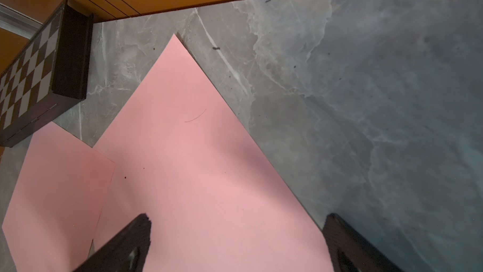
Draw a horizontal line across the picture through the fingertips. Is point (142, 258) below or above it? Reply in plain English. Point (142, 258) appears below the fingertips in the picture.
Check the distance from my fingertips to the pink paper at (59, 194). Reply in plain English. Distance from the fingertips to the pink paper at (59, 194): 30.7 cm.
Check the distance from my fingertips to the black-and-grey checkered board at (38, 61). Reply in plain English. Distance from the fingertips to the black-and-grey checkered board at (38, 61): 41.1 cm.
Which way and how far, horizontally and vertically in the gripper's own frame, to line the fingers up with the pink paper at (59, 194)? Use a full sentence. The in-plane displacement from the gripper axis to the pink paper at (59, 194) amounts to 25.8 cm left and 11.5 cm down.
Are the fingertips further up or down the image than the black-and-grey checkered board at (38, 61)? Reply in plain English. In the image, the fingertips appear further down.
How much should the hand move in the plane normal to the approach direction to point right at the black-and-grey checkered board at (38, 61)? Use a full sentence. It's 33.2 cm left and 3.9 cm up in the gripper's frame.
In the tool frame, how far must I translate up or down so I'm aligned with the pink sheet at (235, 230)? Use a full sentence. The TCP, moving up or down in the gripper's frame to center on the pink sheet at (235, 230), needs to go 3.5 cm down.
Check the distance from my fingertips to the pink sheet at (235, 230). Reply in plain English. Distance from the fingertips to the pink sheet at (235, 230): 4.1 cm.
